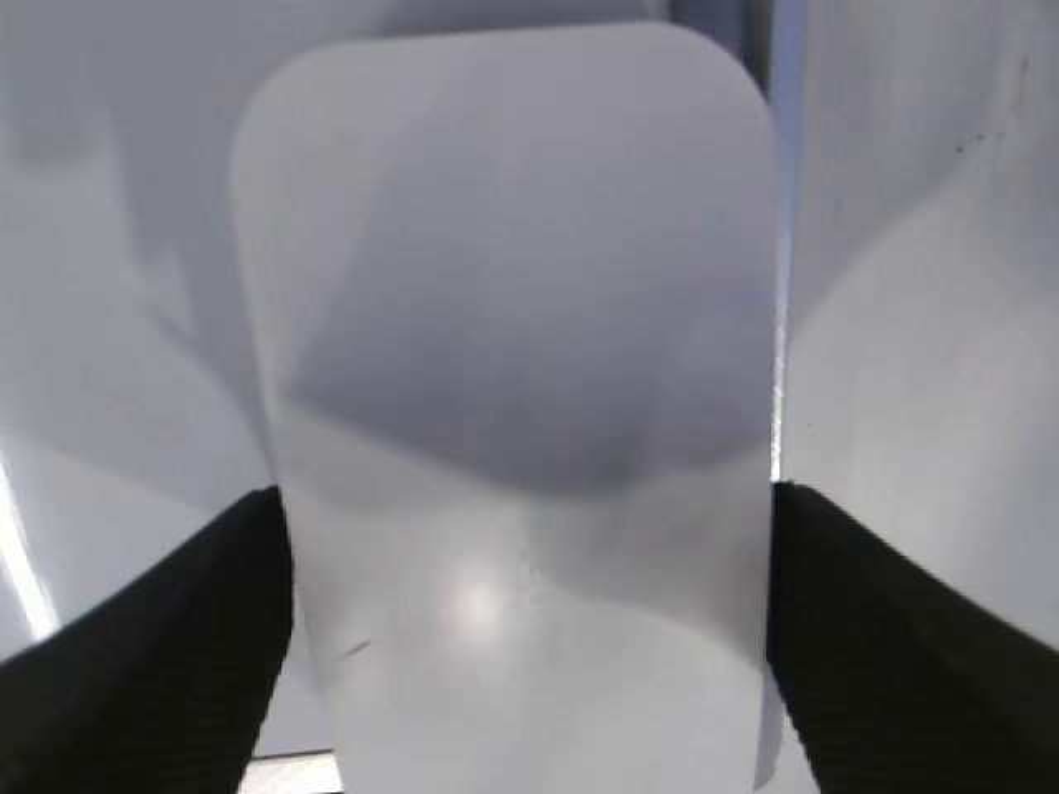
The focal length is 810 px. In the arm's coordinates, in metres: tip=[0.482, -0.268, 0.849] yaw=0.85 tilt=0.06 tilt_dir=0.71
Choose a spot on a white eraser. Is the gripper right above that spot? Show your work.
White eraser: pixel (515, 399)
Spot straight below the gripper: (525, 537)
Offset right in the image ≈ -0.002 m
Offset up in the image ≈ 0.028 m
Image right, in the arm's axes = (cos(yaw), sin(yaw)) = (cos(0.85), sin(0.85)) = (0.660, 0.751)
Image up, in the arm's axes = (-sin(yaw), cos(yaw)) = (-0.751, 0.660)
Move = offset right * image right + offset up * image up = -0.002 * (0.660, 0.751) + 0.028 * (-0.751, 0.660) = (-0.022, 0.017) m
New position = tip + move = (0.482, -0.268) + (-0.022, 0.017) = (0.460, -0.251) m
Length of the move = sqrt((-0.022)^2 + 0.017^2) = 0.028 m
Lined up (within 0.02 m)? 0.028 >= 0.02, so no
